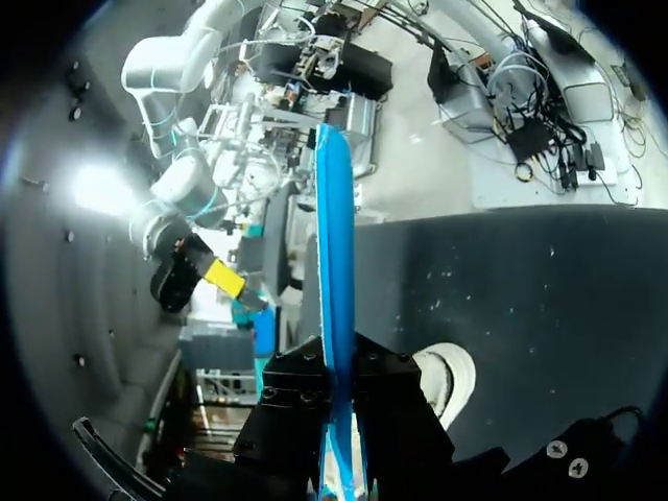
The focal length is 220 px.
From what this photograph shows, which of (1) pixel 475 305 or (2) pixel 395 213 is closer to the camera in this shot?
(1) pixel 475 305

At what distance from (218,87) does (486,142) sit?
518.1cm

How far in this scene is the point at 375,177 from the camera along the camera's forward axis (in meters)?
1.721

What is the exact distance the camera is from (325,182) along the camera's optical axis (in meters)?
0.066

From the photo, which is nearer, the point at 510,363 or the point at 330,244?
the point at 330,244

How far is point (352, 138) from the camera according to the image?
5.738 feet

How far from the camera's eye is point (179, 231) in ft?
0.852

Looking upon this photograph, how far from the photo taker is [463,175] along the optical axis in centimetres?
93.6

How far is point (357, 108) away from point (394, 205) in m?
0.996

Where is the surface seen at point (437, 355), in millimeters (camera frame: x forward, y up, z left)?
(183, -96, -94)

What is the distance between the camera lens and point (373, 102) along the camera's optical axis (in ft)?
5.557

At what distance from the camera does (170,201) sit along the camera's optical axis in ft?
1.001

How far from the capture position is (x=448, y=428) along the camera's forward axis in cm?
18.0

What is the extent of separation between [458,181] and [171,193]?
116.0 centimetres

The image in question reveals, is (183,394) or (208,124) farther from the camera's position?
(183,394)

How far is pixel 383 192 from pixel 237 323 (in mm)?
1682

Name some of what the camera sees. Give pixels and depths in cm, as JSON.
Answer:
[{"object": "insole", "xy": [334, 262], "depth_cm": 7.3}]

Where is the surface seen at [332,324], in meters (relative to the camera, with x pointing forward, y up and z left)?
(0.076, -0.024, 0.003)
